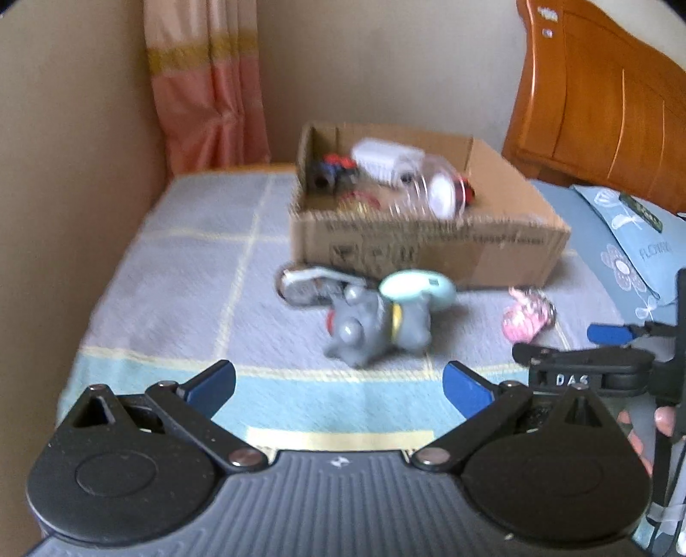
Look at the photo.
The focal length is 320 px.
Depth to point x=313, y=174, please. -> 13.4 in
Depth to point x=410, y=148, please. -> 14.7 in
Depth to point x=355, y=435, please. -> 7.2 in
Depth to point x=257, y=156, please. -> 28.2 in
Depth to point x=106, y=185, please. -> 17.5 in
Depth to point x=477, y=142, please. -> 15.7 in
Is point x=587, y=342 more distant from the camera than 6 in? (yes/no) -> yes
